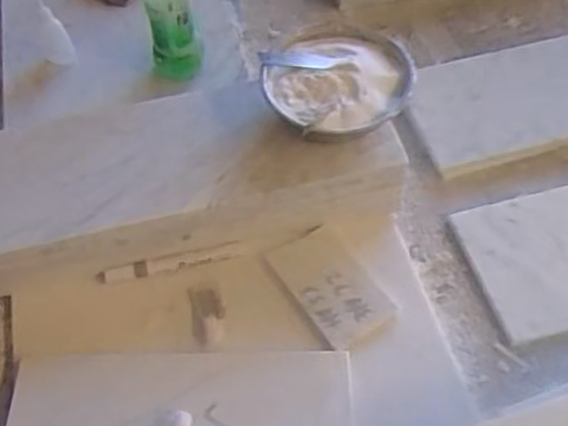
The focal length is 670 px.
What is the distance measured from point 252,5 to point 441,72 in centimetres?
28.9

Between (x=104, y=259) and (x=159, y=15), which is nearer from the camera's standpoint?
(x=104, y=259)

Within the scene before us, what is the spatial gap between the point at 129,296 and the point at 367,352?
0.788ft

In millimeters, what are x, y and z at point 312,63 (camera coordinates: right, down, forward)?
(29, -152, 685)

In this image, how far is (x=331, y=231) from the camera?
0.689 metres

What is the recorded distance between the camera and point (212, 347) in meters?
0.627

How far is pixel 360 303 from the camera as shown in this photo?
2.123ft

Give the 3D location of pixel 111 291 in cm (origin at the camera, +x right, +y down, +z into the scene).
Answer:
(-17.3, 7.9, 67.0)

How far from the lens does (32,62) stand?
879mm

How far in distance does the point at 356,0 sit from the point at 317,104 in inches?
13.69

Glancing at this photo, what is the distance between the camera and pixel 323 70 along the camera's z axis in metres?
0.663

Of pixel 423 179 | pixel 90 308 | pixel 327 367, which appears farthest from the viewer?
pixel 423 179

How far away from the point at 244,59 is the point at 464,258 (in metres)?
0.391

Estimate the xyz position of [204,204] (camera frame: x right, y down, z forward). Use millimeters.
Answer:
(-75, -8, 632)

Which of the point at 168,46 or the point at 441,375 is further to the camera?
the point at 168,46

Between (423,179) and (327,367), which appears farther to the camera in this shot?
(423,179)

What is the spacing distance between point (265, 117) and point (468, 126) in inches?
10.03

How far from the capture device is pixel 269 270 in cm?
66.8

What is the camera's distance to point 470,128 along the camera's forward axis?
782 millimetres

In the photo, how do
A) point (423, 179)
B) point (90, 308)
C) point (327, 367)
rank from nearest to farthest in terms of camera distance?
point (327, 367)
point (90, 308)
point (423, 179)

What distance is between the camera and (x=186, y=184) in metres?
0.640

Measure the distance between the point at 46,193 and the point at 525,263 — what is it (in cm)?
47.7

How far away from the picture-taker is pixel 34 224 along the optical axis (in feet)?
2.030
